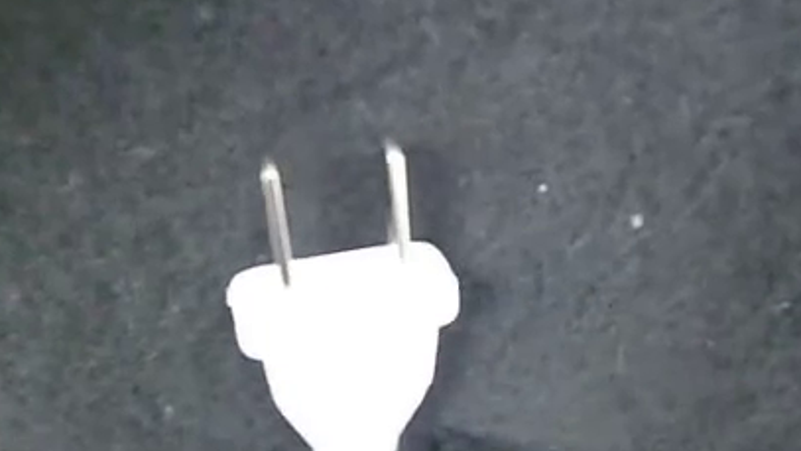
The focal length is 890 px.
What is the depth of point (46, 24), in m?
0.097
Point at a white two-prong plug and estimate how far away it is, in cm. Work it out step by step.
Position in the image: (345, 343)
Endpoints: (264, 375), (459, 290)
Size in pixels = √((459 − 264)² + (375 − 290)²) = 213 px
Real size ≈ 2.6 cm
Depth = focal length × real size ÷ size in pixels = 890 × 2.6 ÷ 213 = 10.9 cm
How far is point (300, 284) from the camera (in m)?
0.105
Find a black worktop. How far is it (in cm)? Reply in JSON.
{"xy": [780, 178], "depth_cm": 10.4}
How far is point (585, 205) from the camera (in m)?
0.105
